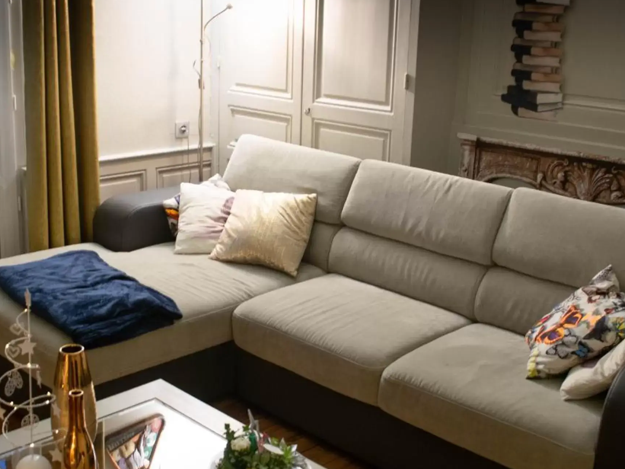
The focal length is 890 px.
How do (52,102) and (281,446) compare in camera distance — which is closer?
(281,446)

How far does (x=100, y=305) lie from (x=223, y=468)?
3.65ft

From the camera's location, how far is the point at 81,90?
4056mm

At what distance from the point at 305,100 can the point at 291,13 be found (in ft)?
1.47

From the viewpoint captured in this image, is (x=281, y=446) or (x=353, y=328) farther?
(x=353, y=328)

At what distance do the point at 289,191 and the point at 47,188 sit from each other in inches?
43.3

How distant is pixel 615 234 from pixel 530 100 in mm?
1230

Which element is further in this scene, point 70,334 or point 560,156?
point 560,156

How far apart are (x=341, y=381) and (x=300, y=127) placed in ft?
6.43

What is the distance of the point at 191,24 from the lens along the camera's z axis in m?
4.67

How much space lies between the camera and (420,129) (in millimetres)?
4211

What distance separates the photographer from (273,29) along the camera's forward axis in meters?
4.64

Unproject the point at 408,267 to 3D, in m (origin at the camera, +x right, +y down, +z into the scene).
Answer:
(0.37, 0.13, 3.53)

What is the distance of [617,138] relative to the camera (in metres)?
3.84

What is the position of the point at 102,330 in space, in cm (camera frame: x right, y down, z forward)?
(-72, 33, 299)

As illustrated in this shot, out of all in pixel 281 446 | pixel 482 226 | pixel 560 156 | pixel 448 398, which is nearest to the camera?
pixel 281 446

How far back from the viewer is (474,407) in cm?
264

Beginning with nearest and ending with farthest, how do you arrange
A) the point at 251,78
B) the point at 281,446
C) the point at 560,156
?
the point at 281,446, the point at 560,156, the point at 251,78

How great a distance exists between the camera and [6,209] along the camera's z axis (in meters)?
4.07

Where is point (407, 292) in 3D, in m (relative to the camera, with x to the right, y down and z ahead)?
(0.37, 0.23, 3.51)

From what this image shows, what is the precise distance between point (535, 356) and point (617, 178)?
1.34m

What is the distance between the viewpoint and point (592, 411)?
257 cm

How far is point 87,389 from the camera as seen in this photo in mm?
2156
